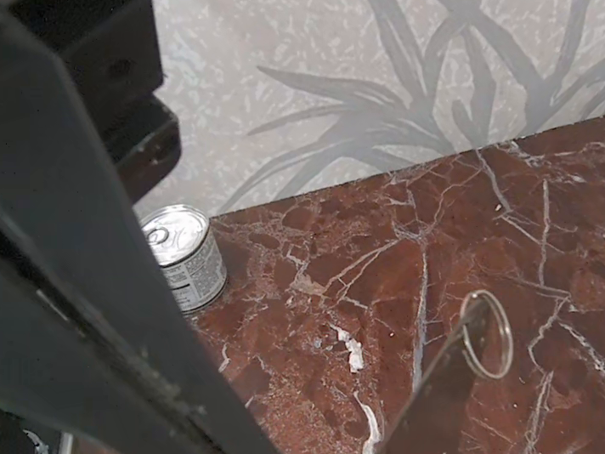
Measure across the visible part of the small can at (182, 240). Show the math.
Actual size: about 9.2 cm
Opposite edges: (166, 207), (211, 300)
Size in the image = sqrt((211 - 166)^2 + (300 - 207)^2) = 103 px
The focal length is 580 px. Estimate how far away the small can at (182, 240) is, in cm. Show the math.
Depth = focal length * actual size / size in the image = 580 * 9.2 / 103 = 51.8 cm
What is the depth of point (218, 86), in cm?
60.9
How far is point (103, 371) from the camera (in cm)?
8.1
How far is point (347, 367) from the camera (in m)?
0.480
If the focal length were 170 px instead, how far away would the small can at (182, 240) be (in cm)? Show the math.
Depth = focal length * actual size / size in the image = 170 * 9.2 / 103 = 15.2 cm
